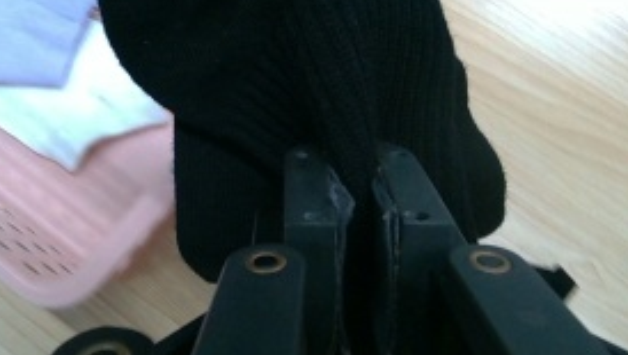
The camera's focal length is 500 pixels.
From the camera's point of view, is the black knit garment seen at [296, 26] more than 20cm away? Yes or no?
No.
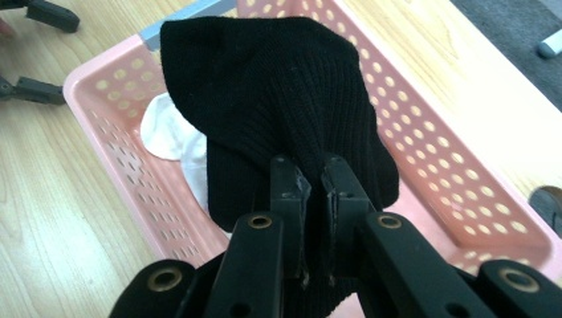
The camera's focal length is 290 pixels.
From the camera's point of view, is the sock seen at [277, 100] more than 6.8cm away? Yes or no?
Yes.
